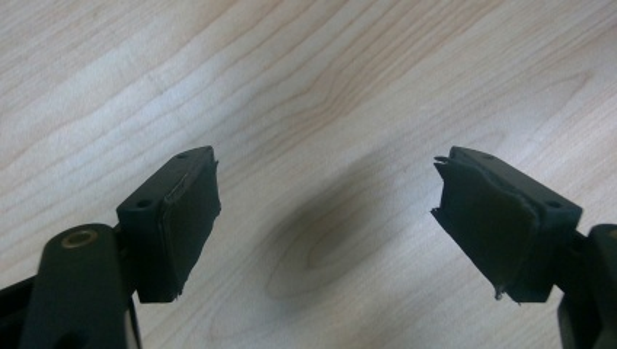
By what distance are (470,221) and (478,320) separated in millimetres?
71

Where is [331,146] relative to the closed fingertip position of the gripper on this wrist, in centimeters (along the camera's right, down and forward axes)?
(0.0, -1.9, 2.7)

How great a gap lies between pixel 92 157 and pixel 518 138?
0.622ft

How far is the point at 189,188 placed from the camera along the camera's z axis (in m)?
0.08

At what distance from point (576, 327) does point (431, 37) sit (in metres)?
0.12

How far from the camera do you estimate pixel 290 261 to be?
0.14 meters

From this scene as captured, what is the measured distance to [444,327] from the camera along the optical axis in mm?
134

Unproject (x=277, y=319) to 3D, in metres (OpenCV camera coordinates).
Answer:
(-0.013, 0.062, 0.134)

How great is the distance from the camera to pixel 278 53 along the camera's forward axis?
14.2 cm

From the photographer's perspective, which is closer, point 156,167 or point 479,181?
point 479,181

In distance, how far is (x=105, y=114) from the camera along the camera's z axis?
0.14 metres

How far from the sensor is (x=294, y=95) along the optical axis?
0.14 meters

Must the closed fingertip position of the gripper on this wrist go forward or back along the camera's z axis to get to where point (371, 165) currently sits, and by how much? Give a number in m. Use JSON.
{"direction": "forward", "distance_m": 0.026}

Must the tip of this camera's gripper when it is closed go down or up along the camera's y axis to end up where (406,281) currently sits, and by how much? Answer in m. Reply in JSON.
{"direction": "down", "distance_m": 0.040}

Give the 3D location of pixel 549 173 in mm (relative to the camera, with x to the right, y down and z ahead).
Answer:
(108, 0, 139)

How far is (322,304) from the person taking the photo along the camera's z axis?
13.5cm

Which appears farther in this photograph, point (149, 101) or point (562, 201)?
point (149, 101)

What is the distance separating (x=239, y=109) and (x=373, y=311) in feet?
0.35

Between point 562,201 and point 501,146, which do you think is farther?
point 501,146

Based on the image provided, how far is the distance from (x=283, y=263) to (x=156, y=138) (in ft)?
0.26

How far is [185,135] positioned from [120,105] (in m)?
0.03

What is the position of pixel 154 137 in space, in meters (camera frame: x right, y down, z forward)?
(-0.067, -0.016, 0.139)

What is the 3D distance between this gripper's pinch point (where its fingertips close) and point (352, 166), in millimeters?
29

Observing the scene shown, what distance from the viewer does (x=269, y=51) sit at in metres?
0.14

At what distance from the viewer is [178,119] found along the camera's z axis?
13.9 cm
